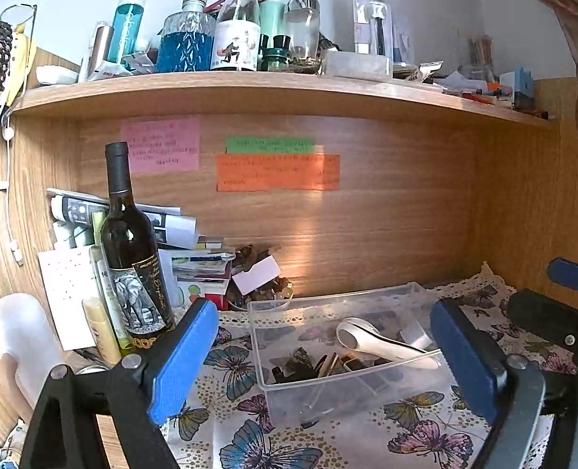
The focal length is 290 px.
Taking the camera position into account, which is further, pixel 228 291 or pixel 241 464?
pixel 228 291

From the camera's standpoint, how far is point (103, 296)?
332mm

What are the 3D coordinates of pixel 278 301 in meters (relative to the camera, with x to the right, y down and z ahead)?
(-0.016, 0.089, 0.382)

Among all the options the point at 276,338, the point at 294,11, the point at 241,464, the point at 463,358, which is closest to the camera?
the point at 463,358

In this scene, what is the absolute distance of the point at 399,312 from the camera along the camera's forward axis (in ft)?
1.516

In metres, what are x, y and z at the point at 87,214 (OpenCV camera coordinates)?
(-0.266, -0.022, 0.314)

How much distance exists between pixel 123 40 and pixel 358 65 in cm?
31.0

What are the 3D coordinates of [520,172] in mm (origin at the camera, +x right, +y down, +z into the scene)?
(412, -109, 392)

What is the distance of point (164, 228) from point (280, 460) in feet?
0.966

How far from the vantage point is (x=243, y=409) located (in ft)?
0.913

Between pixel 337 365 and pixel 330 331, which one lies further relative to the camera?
pixel 330 331

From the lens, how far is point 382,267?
1.812 feet

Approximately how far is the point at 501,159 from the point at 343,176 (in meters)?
0.321

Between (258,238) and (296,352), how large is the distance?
206 millimetres

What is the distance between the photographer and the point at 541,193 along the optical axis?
1.137 feet

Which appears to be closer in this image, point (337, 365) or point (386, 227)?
point (337, 365)

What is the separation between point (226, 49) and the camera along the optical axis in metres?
0.243

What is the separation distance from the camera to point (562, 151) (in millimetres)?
290

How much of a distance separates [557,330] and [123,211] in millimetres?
365

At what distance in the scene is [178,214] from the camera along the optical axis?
1.140ft

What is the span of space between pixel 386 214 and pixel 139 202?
444 millimetres

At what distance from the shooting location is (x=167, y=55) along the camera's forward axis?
0.785 ft

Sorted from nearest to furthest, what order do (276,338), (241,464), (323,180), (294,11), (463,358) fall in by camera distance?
1. (463,358)
2. (241,464)
3. (294,11)
4. (276,338)
5. (323,180)
